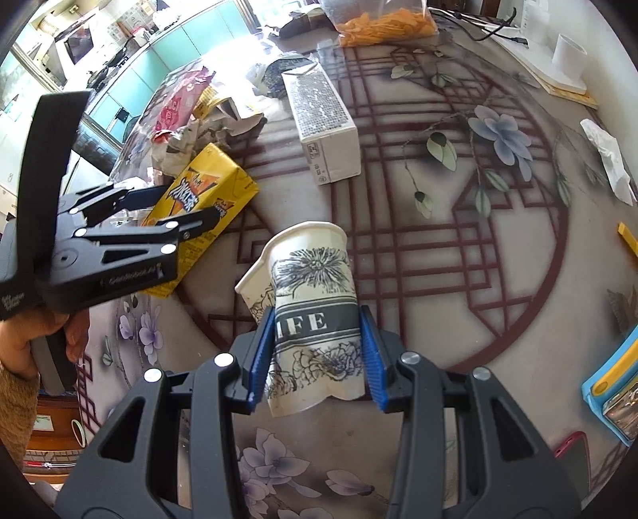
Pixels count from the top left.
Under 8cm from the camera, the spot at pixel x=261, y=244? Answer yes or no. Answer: no
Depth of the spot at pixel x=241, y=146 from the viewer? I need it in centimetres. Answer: 23.7cm
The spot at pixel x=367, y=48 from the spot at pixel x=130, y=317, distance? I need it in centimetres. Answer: 45.8cm
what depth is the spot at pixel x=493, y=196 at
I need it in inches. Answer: 6.1in
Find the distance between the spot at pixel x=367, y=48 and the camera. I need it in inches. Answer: 10.1in
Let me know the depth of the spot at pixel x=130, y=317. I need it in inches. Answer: 8.2in
